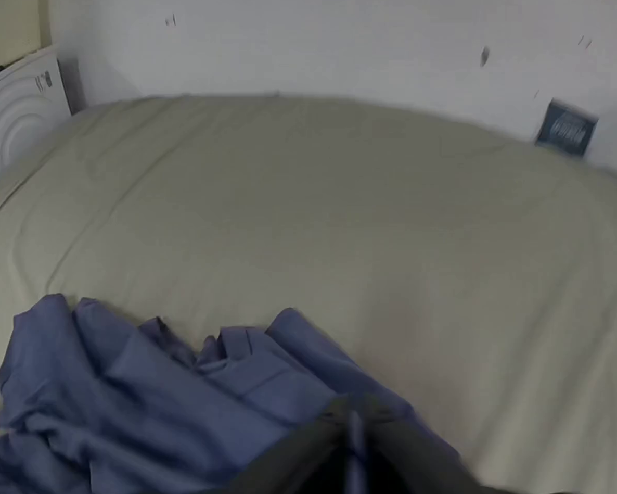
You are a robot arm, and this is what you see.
(1) From the camera's point of view, which is nearer: the point at (327,118) or the point at (518,121)?
Solution: The point at (327,118).
(2) Is the point at (591,250) located more distant from the camera compared to the point at (288,380)? True or false?
Solution: True.
(3) In this picture, how far from the camera is the point at (567,199)? (in inches) A rough figure will do.
Solution: About 12 in.
(4) Measure the point at (591,250) to the point at (567,199), straight line. (in inches) A rough figure will do.
Solution: About 4 in.
(5) Does the point at (267,101) sit beyond the 40 in mark from the camera? True or false?
Solution: False.
(6) Let me know the depth of the point at (441,37). (in inches) A rough figure will do.
Solution: About 23 in.
